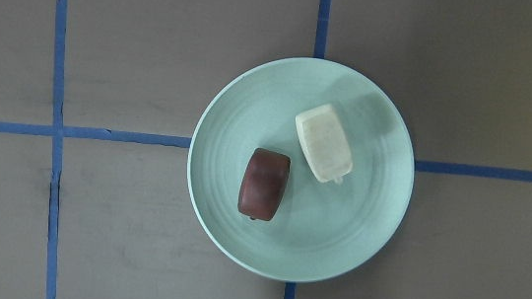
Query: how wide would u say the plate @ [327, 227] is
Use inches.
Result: 7.9 in
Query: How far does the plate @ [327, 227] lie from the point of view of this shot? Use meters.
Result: 0.433 m
